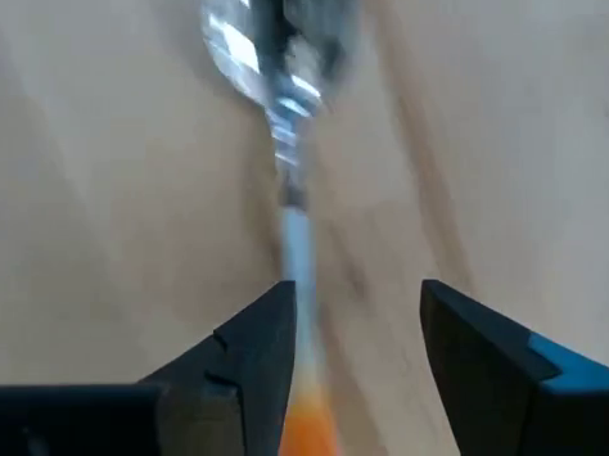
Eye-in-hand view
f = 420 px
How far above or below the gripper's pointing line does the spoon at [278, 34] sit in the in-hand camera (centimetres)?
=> up: 6.4 cm
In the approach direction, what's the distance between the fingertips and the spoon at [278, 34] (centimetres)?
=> roughly 0.8 cm
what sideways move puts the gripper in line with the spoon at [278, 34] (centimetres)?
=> left: 2.1 cm
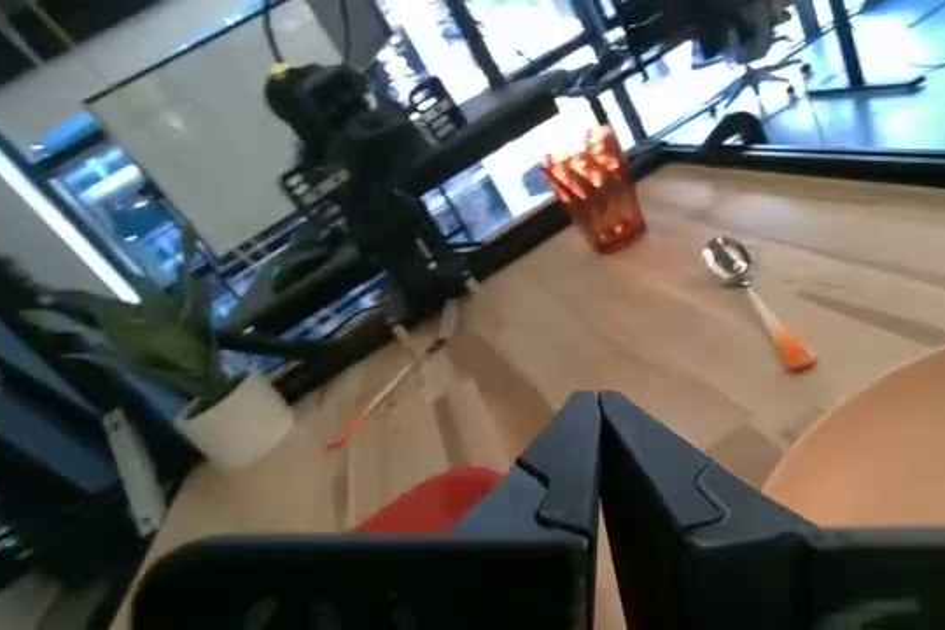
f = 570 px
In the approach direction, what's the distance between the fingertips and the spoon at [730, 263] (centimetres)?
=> roughly 34.1 cm
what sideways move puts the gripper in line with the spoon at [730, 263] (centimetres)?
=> right: 13.3 cm
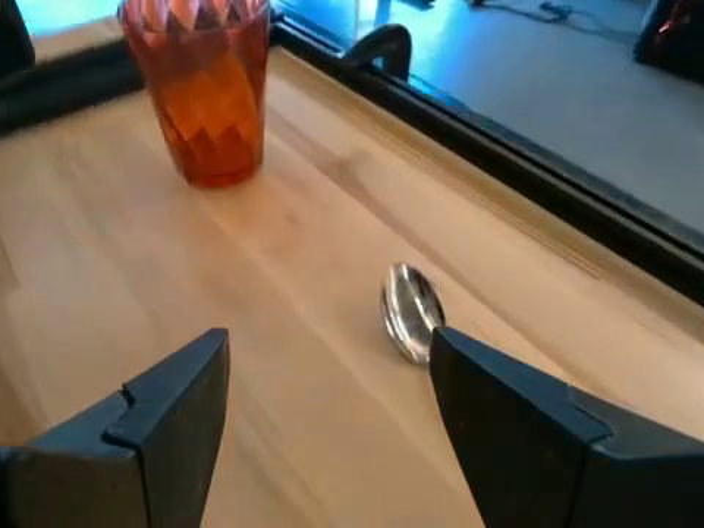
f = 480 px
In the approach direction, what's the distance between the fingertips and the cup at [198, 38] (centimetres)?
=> roughly 19.7 cm
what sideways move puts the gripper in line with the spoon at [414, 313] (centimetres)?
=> right: 5.4 cm
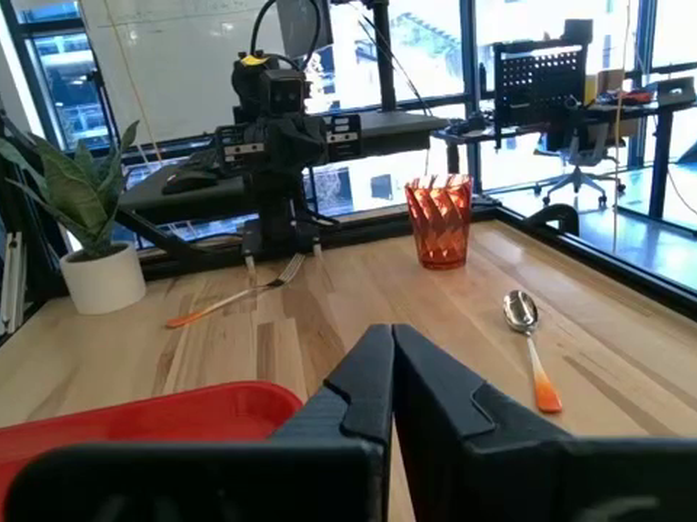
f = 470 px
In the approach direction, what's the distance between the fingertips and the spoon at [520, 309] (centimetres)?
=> roughly 33.7 cm
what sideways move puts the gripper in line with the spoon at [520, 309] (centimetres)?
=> right: 16.2 cm
